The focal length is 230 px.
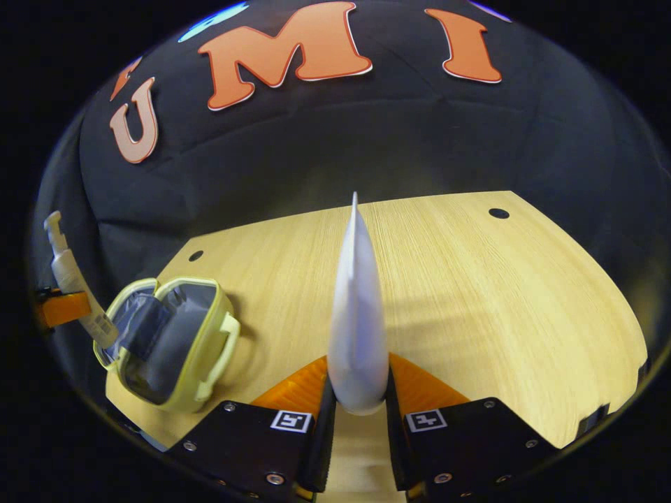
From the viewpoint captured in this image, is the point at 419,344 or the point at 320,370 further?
the point at 419,344

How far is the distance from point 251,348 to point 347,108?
53.1 centimetres

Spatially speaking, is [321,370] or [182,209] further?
[182,209]

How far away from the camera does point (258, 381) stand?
0.840ft

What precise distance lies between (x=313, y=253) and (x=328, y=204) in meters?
0.187

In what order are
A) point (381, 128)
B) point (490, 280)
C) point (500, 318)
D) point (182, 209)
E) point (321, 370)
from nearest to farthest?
point (321, 370) → point (500, 318) → point (490, 280) → point (381, 128) → point (182, 209)

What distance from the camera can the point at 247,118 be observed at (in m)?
0.379

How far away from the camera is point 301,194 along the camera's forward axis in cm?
55.6

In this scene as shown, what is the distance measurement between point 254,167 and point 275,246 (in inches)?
8.96

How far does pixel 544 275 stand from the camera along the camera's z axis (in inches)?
10.52

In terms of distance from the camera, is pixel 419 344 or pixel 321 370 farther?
pixel 419 344

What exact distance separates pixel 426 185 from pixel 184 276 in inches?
24.20

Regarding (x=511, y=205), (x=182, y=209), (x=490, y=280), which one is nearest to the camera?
(x=490, y=280)

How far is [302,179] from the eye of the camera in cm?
51.9

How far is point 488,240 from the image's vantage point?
0.377 metres

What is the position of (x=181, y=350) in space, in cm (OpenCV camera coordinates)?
(-29.1, 20.0, 30.2)

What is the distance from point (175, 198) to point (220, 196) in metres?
0.164

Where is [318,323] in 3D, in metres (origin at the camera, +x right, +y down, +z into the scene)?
(-0.028, 0.123, 0.325)

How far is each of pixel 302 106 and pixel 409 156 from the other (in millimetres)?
271

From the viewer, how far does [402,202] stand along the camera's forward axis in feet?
1.831

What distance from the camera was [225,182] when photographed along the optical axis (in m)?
0.512

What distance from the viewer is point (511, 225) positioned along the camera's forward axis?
39.6 cm

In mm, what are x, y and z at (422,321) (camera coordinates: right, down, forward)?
(122, 111, 286)
